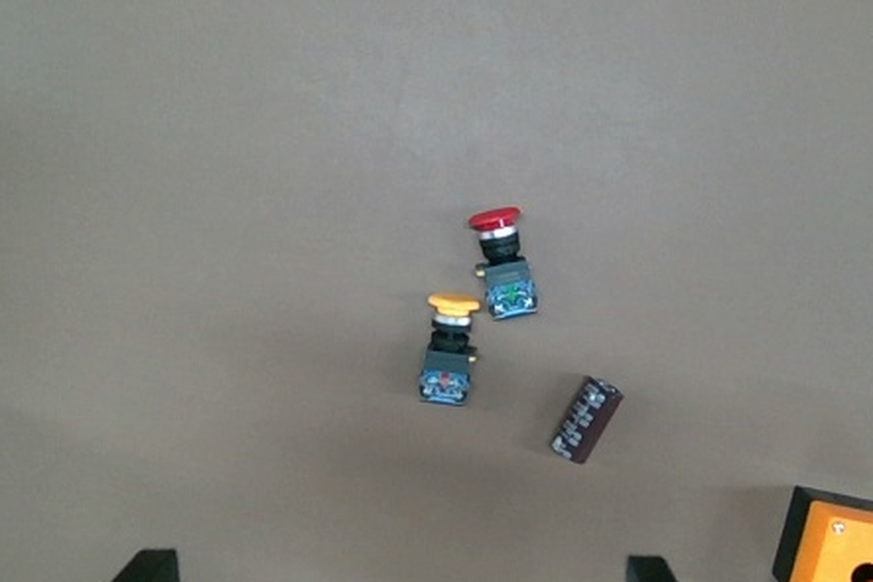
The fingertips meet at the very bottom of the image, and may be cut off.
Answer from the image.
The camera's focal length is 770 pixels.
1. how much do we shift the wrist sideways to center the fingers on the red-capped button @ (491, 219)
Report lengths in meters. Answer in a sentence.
Relative to the jaws, the side-to-side position of the red-capped button @ (491, 219) is 0.037 m to the right.
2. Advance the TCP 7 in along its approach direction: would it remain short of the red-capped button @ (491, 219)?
Yes.
